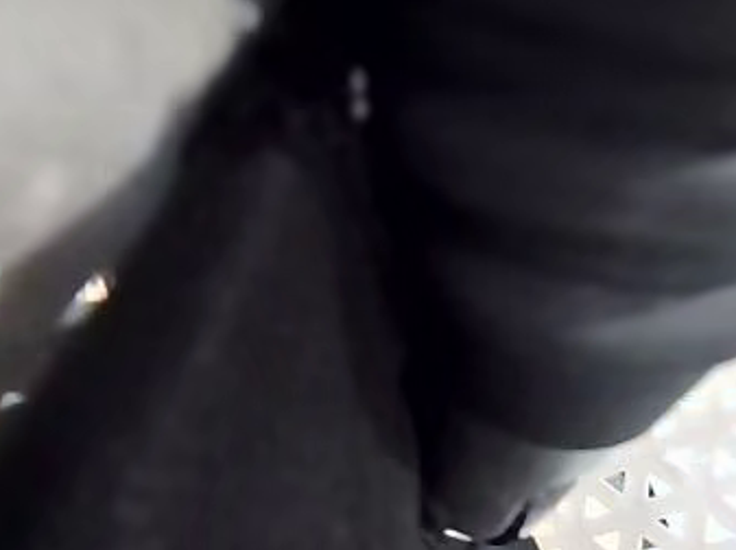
pixel 289,88 depth ... 7.6 cm
lens-to-pixel 31,463 distance ... 5.5 cm
estimated 3D distance, pixel 36,315 to pixel 215,49 ... 3.7 cm
depth to pixel 217,444 ... 6.1 cm
pixel 46,422 depth from viewpoint ... 5.8 cm
pixel 499,439 observed depth ... 7.6 cm
